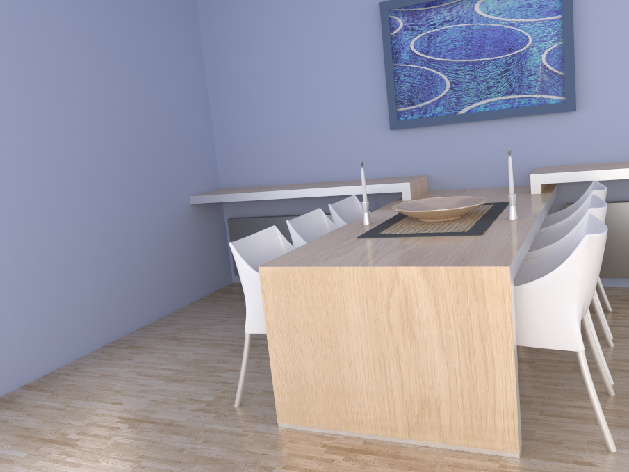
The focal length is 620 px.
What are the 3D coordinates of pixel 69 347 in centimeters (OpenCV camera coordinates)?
(-152, 69, 380)

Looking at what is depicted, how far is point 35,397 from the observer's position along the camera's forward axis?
329 centimetres

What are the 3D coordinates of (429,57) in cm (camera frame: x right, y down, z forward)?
(80, -125, 433)

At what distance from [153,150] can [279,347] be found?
2.48 m

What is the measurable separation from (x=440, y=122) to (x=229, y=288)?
88.2 inches

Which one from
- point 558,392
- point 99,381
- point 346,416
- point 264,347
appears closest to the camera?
point 346,416

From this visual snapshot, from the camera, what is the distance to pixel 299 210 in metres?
5.07

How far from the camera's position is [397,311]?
7.68ft

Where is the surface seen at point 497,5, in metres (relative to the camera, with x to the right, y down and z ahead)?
(1.20, -1.52, 4.08)

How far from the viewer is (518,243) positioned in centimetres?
248

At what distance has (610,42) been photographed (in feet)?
12.9

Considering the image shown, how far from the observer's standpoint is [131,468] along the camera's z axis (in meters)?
2.45

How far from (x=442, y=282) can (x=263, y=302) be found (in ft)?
2.53

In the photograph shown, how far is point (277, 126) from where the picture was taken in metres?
5.00

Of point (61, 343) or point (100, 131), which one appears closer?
point (61, 343)

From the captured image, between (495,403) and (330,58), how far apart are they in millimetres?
3186

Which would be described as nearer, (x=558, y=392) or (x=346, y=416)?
(x=346, y=416)

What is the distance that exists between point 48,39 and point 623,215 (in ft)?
12.4

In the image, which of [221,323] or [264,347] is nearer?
[264,347]

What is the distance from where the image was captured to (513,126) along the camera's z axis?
4255 mm

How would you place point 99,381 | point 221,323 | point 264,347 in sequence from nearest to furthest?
point 99,381
point 264,347
point 221,323

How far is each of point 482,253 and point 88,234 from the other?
8.65 feet

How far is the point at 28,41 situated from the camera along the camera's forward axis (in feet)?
11.7
